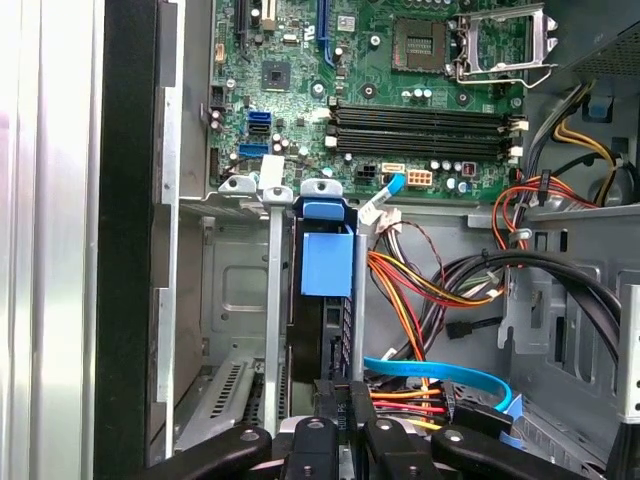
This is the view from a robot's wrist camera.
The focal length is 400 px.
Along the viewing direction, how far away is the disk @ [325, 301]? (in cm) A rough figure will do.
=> The depth is 17 centimeters.
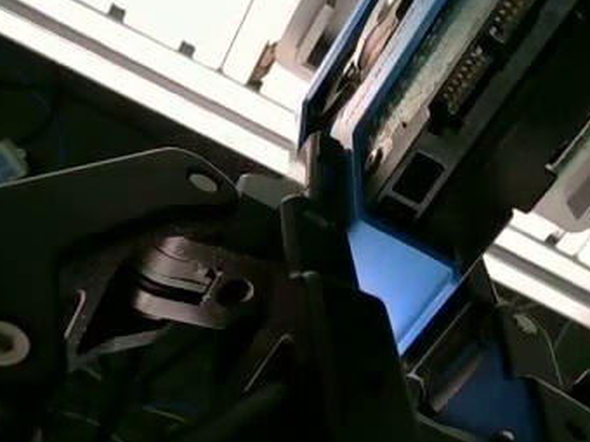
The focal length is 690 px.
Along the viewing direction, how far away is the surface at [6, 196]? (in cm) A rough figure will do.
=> The depth is 9 centimeters.
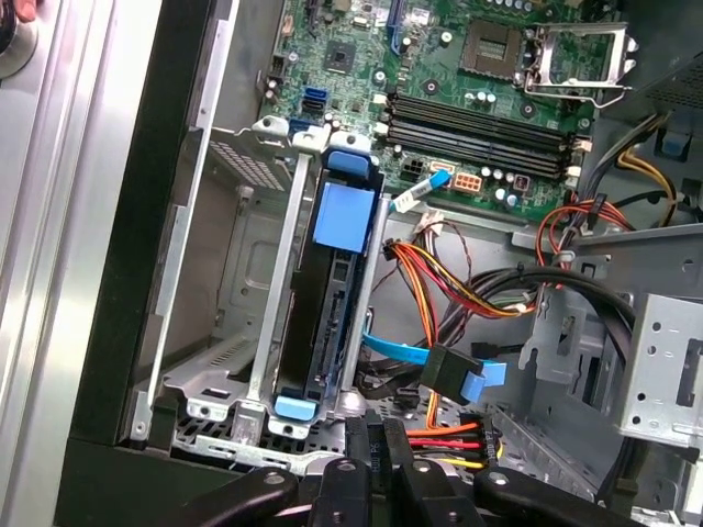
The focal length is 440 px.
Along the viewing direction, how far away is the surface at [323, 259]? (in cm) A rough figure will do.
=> The depth is 19 centimeters.
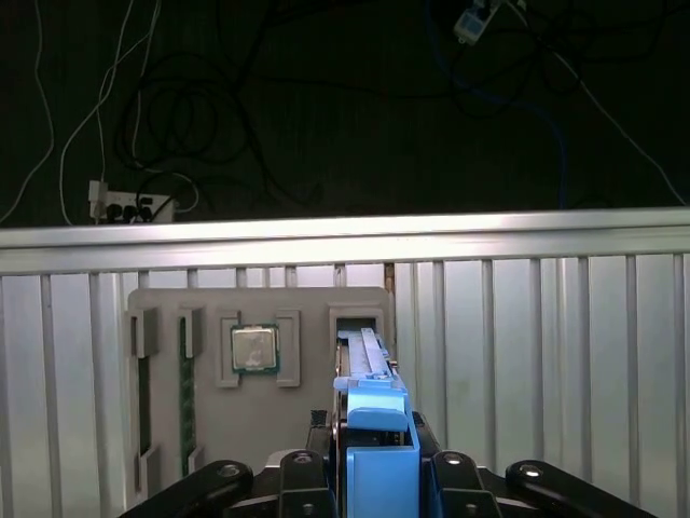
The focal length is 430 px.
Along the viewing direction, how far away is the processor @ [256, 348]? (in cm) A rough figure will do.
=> The depth is 32 centimeters.
